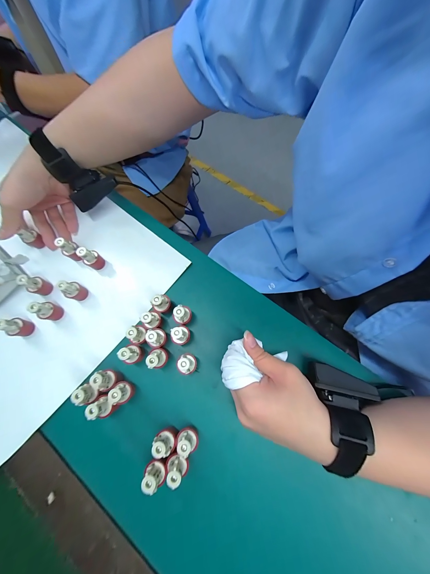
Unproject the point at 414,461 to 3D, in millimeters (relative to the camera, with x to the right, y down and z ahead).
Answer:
(180, 158, 195)

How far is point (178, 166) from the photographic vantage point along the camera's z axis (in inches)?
22.93

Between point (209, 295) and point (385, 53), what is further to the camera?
point (209, 295)

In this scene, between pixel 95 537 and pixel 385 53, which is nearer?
pixel 385 53

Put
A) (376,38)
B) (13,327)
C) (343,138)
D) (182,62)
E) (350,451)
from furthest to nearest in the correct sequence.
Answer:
(13,327) > (182,62) > (350,451) > (343,138) > (376,38)

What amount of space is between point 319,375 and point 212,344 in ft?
0.431

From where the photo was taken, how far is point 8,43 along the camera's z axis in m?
0.423

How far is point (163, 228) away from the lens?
34.4 centimetres

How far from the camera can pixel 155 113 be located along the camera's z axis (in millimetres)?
273

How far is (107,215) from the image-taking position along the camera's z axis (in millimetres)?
356

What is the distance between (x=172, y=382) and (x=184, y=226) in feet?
2.736

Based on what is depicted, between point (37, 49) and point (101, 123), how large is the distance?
0.355 meters

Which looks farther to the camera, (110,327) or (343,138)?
(110,327)

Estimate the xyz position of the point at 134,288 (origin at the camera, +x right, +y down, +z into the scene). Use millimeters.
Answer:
(-119, 3, 321)

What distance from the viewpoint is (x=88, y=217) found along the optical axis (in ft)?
1.150

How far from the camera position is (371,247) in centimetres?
20.9

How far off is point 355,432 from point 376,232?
0.180 metres

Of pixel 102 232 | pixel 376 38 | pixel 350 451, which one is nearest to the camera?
pixel 376 38

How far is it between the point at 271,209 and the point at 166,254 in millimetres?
979

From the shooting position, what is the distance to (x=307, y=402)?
0.666 ft

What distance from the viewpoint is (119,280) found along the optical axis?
32.6 cm

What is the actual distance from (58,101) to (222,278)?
1.385 ft

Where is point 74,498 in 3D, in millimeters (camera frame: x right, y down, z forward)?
(-154, 232, 238)
